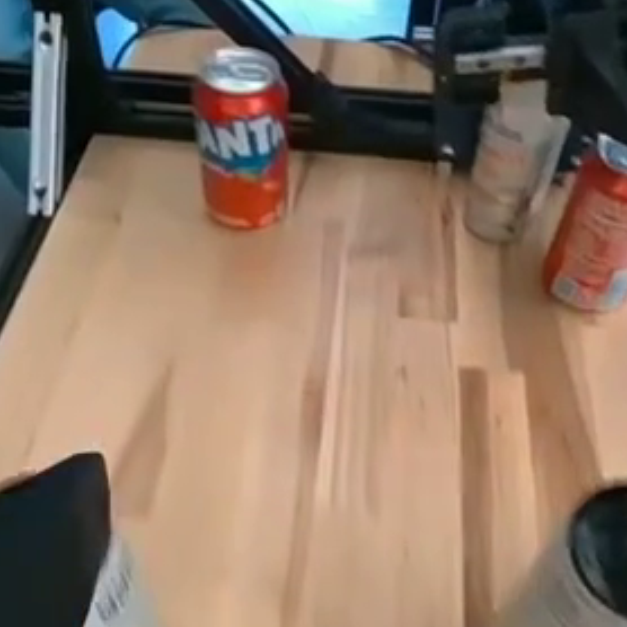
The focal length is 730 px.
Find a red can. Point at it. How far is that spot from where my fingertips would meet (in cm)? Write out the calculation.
Where the fingertips would meet: at (392, 483), depth ≈ 10.9 cm
Red can: at (240, 91), depth ≈ 48.2 cm
Forward = object depth − fingertip depth = 48.2 − 10.9 = 37.3 cm
Right of the fingertips ≈ -6.4 cm
Down from the fingertips ≈ -19.5 cm
Straight-line distance = √(forward² + right² + down²) = √(37.3² + (-6.4)² + (-19.5)²) = 42.6 cm
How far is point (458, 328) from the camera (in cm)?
52.3
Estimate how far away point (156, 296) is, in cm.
53.2
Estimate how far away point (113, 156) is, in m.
0.628
